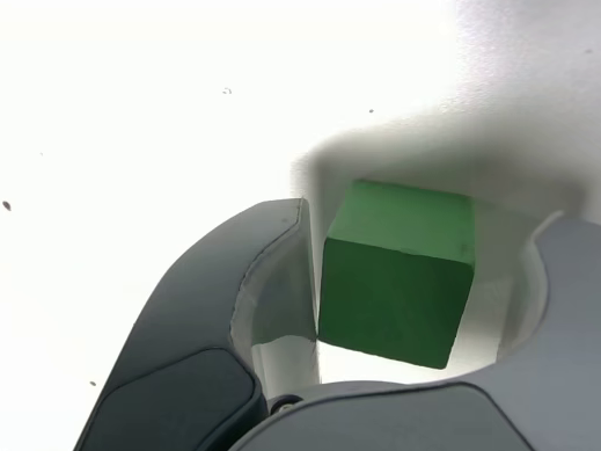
Question: Is pixel <94, 247> less than 0.3 m from the camera?
Answer: Yes.

Question: Is it the case that pixel <314, 133> lies farther from the camera than pixel <357, 224>?
Answer: Yes.

Question: Which lies at the greater depth: pixel <375, 311> or pixel <146, 182>?
Answer: Pixel <146, 182>.

Question: What's the camera's distance to pixel <418, 344>?
Answer: About 0.130 m.

Question: I'd like the distance from the camera to pixel <474, 291>.
Answer: About 0.162 m.

Question: Quick check: how far is pixel <375, 311> from pixel <474, 291>?
Answer: About 0.054 m.

Question: Quick check: how far is pixel <314, 133> from pixel <94, 247>?
Answer: About 0.123 m.

